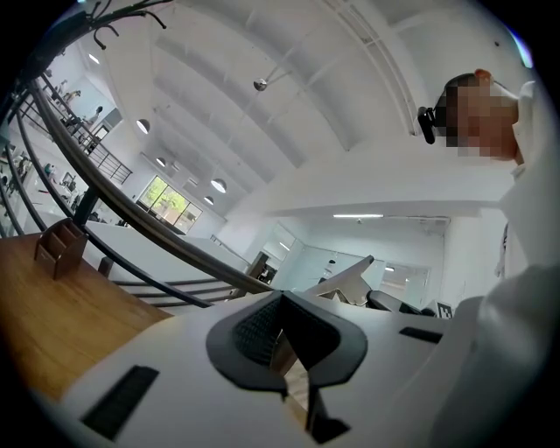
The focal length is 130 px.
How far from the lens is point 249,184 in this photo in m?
4.580

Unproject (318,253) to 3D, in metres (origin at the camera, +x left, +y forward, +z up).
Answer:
(-1.053, 3.600, -0.751)

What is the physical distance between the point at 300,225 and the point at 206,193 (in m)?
4.451

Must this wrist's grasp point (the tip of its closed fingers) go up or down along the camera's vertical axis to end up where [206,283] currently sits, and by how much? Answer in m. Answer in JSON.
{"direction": "down", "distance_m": 0.803}

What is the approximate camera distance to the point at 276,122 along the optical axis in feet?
7.745

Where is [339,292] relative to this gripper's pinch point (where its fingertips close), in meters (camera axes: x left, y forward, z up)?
(-0.111, 0.127, -0.080)

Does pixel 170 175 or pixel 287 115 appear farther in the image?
pixel 170 175

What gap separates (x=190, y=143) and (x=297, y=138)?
12.326ft

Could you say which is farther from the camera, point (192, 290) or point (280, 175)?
point (280, 175)

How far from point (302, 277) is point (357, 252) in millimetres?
1595

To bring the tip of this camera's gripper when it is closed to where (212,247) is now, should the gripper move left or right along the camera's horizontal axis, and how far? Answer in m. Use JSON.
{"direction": "left", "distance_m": 1.019}

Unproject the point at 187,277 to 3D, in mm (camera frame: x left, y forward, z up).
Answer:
(1352, 1617, -744)

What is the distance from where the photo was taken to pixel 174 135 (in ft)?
11.649

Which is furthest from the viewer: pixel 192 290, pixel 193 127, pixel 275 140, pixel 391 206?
pixel 193 127

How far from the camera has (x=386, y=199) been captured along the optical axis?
1084mm

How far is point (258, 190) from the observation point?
4416 millimetres

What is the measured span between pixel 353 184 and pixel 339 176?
34.3cm

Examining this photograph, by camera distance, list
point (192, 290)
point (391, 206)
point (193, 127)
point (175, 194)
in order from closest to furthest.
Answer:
point (391, 206) < point (192, 290) < point (193, 127) < point (175, 194)

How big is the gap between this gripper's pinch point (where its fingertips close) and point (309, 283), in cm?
352.9

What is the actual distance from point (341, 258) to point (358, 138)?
2.613 meters

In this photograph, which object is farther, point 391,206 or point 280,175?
point 280,175

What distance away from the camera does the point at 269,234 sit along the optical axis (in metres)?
3.404

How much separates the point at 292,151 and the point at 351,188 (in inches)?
79.10

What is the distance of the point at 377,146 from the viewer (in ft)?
5.018

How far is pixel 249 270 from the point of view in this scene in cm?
211.5

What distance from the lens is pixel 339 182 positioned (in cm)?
172.7

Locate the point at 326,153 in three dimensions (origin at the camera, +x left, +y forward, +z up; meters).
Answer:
(-0.960, 2.460, 1.529)
